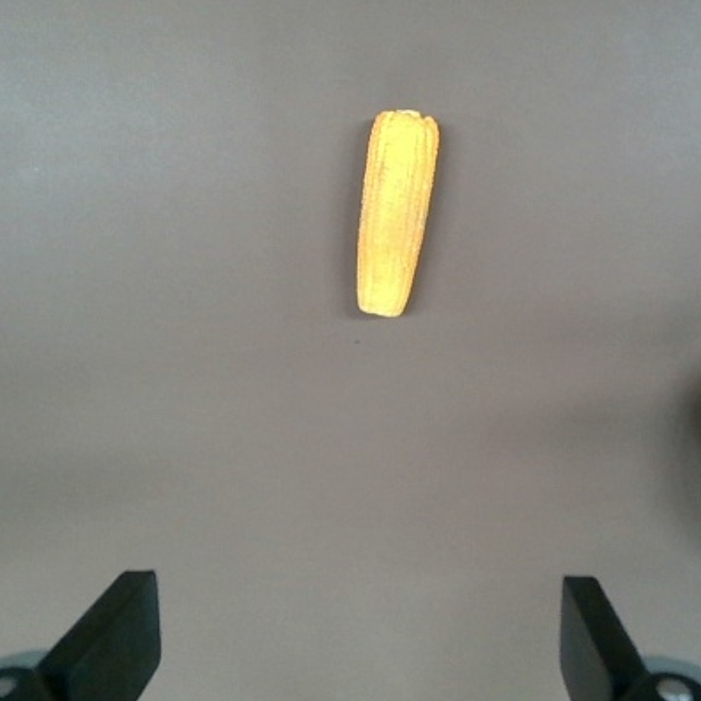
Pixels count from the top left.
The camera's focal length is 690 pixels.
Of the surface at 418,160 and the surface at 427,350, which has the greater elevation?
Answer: surface at 418,160
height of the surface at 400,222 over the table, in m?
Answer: 0.044
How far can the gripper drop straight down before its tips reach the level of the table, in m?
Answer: 0.415
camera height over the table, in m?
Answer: 0.562
